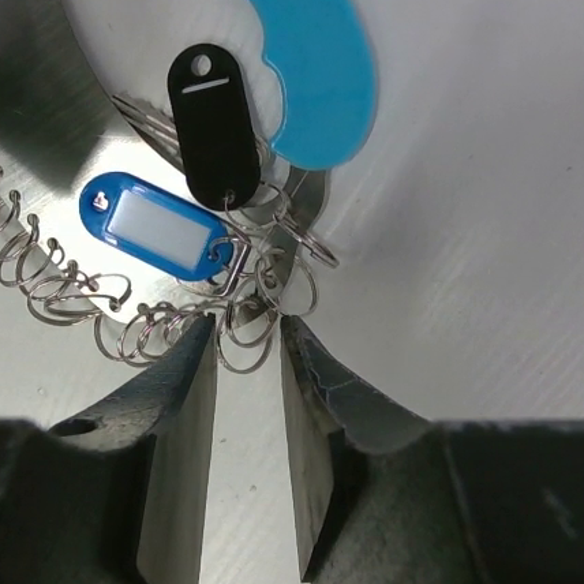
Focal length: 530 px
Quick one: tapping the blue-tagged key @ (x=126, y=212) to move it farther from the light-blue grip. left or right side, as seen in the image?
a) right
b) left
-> a
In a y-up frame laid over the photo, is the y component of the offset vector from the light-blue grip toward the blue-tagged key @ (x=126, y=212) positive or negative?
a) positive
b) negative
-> b
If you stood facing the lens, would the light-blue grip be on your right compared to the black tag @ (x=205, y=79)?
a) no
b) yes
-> a
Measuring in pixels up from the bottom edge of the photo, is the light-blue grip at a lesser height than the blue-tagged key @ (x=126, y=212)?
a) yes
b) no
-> b
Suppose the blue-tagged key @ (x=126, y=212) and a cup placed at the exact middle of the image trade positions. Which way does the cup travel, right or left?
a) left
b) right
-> a
